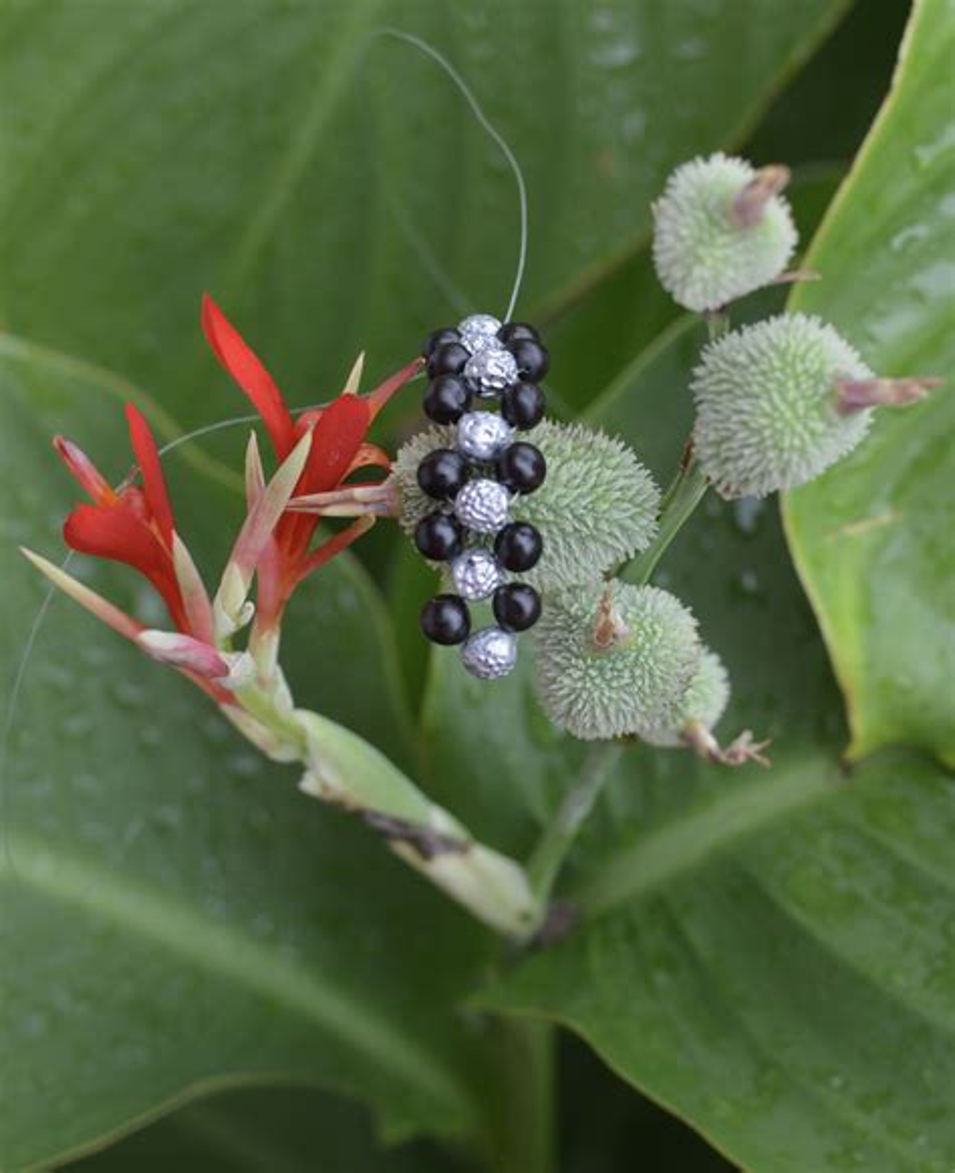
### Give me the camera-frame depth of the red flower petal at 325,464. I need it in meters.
Roughly 0.282 meters from the viewpoint.

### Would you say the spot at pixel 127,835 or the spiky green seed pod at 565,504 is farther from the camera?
My answer is the spot at pixel 127,835.

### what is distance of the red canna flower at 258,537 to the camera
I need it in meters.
I'd say 0.287 meters.

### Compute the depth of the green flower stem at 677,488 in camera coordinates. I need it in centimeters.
Estimated at 28.3 centimeters.

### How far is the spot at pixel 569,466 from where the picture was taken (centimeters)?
Close to 27.0 centimeters.

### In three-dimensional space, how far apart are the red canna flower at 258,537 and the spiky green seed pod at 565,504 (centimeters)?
Around 4.4 centimeters, point to point.

